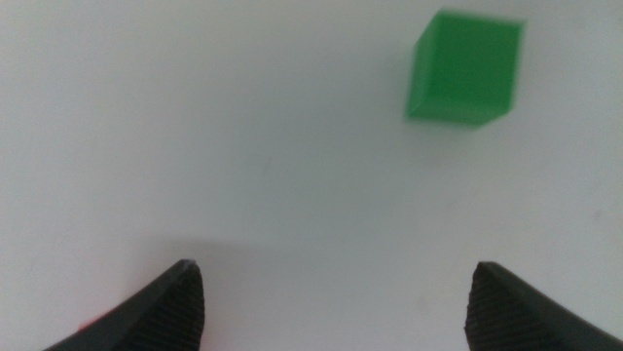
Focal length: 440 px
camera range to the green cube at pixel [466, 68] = 24.7cm
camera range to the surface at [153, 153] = 29.9cm
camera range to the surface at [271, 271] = 30.1cm
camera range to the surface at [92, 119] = 30.0cm
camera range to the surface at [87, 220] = 29.5cm
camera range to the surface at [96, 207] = 29.5cm
